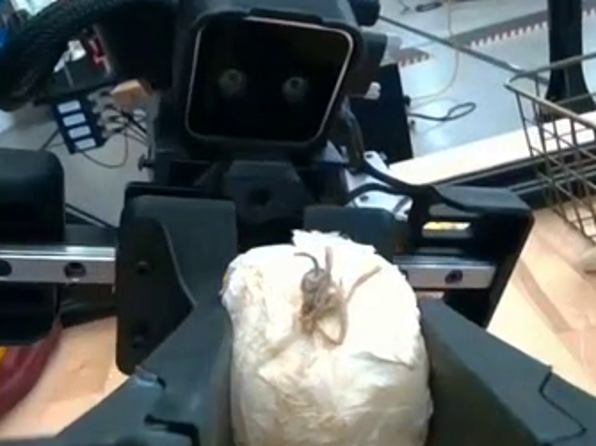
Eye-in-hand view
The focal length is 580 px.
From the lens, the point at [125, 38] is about 206 mm away.
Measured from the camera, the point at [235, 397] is 91 mm away.
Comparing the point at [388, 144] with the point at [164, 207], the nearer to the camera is the point at [164, 207].
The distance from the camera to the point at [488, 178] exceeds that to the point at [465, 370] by 502 mm.
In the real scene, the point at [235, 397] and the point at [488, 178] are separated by 532 mm, point to point.
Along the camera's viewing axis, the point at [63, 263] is 162 mm out.
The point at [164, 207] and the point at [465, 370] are 93 mm apart.
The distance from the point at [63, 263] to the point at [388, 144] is 2358 mm.
